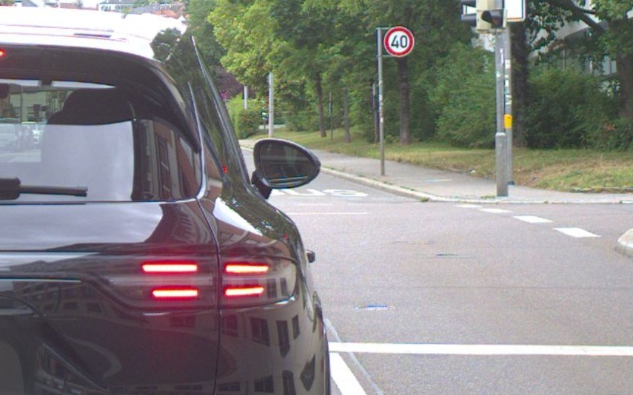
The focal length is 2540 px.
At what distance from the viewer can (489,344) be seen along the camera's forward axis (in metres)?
14.6

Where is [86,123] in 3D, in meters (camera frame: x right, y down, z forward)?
(-0.50, -0.16, 5.52)

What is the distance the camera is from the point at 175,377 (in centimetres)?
532

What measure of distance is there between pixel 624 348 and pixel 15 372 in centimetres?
952

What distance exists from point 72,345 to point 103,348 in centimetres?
7

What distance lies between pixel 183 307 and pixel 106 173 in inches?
13.1

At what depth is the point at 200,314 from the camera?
541 cm

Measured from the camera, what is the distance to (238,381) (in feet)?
17.8

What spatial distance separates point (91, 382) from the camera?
5.31 m

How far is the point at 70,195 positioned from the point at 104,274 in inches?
7.4

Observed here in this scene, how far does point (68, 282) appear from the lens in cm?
532

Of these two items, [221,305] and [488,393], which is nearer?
[221,305]

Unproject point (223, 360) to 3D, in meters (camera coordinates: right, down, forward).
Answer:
(-0.20, 0.35, 5.50)

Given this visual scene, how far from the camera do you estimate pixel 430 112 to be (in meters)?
76.0

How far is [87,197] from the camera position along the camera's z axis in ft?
18.0

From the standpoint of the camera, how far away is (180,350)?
539 cm

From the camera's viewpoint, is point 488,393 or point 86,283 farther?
point 488,393

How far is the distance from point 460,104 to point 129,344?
223 ft

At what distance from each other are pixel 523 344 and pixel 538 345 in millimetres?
90

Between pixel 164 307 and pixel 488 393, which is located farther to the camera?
pixel 488 393

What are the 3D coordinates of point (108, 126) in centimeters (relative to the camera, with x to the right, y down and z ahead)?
(-44, -15, 539)
